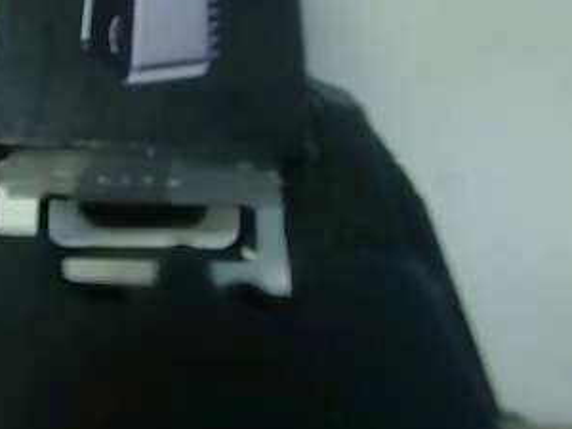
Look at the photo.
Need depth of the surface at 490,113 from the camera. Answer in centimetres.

Around 17.2 cm.

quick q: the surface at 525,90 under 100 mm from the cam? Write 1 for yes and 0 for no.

0

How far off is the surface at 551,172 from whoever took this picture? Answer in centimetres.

Somewhere near 17.4 cm.

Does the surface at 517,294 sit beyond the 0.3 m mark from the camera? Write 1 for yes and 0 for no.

0

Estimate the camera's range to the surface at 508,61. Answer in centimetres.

It's about 17.6 cm away.

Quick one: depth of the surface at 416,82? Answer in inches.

Its depth is about 6.6 in.

